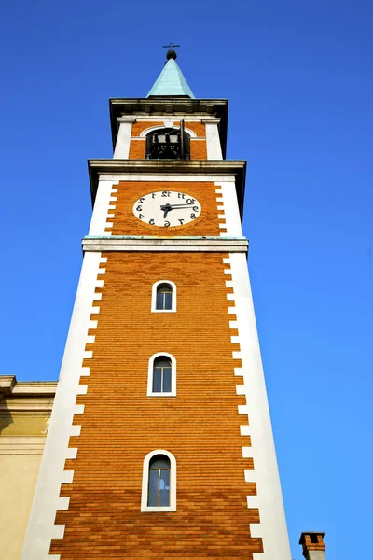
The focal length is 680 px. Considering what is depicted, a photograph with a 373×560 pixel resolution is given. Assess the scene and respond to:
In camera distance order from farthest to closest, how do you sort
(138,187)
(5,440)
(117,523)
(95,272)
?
1. (138,187)
2. (95,272)
3. (5,440)
4. (117,523)

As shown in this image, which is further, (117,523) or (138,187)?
(138,187)

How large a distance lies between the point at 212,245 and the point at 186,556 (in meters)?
9.78

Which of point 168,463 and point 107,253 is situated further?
point 107,253

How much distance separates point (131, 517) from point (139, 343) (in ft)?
15.7

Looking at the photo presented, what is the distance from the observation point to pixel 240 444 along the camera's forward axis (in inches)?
544

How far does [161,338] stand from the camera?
53.7ft

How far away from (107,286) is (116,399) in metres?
4.16

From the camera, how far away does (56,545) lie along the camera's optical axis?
1194 centimetres

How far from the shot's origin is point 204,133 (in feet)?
88.8

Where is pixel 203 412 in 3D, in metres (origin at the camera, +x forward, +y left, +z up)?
(14.44, -0.37, -2.81)

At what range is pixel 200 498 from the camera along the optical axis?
12719 millimetres

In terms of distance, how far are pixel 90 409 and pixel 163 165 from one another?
36.3ft

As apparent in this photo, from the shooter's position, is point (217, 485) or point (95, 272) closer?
point (217, 485)

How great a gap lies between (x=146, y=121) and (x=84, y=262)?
35.8 ft

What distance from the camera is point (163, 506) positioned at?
498 inches

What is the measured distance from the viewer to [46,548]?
468 inches

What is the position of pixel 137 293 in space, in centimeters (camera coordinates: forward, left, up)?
(1775, 128, -35)

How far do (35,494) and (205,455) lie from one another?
336 cm

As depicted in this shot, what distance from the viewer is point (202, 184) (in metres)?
22.8

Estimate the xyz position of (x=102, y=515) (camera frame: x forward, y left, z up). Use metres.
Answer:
(12.38, 1.54, -4.30)

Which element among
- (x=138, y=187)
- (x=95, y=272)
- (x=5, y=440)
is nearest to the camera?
(x=5, y=440)

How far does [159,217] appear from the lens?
21000 millimetres
